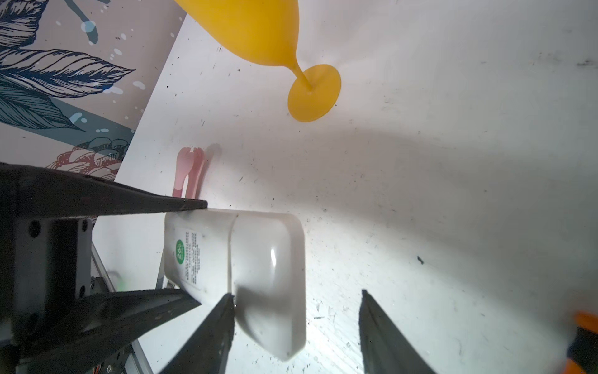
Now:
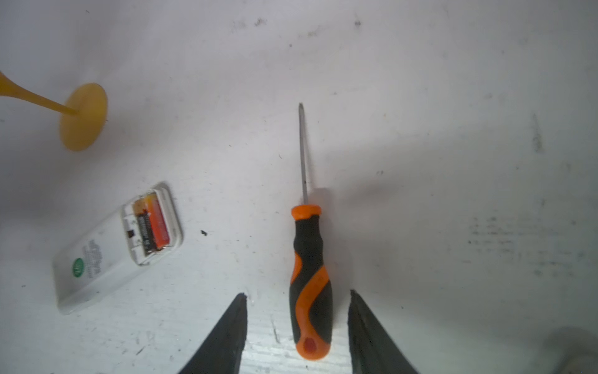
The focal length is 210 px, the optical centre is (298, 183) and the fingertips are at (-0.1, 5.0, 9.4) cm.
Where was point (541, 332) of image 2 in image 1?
out of view
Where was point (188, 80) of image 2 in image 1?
[446, 98]
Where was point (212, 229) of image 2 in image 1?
[431, 262]
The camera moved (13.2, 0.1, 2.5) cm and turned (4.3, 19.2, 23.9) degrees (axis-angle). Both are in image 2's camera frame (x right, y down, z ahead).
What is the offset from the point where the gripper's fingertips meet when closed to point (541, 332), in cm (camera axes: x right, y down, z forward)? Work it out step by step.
Match in image 1: out of view, so can't triangulate
Depth by eye: about 10.4 cm
Right of the camera: about 12.1 cm
Down from the camera: about 6.9 cm
Offset = (right, down, depth) - fingertips = (12.1, 6.9, 10.4) - (-0.1, 5.0, 9.4) = (12.2, 1.9, 1.0) cm
Would the fingertips close on that exact spot? no
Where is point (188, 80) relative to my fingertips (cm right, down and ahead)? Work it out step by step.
Match in image 1: (446, 98)
Lens distortion: small
Without the rotation = (446, 98) rotated by (-4.3, -19.2, -23.9) degrees = (322, 94)
Disparity in x = 322 - 188 = 134 px
Pixels from centre = 322 - 298 = 24 px
Depth = (focal length * move right - pixels from centre * move ahead) / disparity = (210 * 13.2 - 24 * 2.5) / 134 = (2772 - 60) / 134 = 2712 / 134 = 20.2 cm
Right of the camera: about -10.6 cm
Down from the camera: about -9.3 cm
Offset = (right, down, depth) - fingertips = (-10.6, -9.3, 20.2) - (-0.1, 5.0, 9.4) = (-10.5, -14.3, 10.8) cm
Would the fingertips close on that exact spot? no
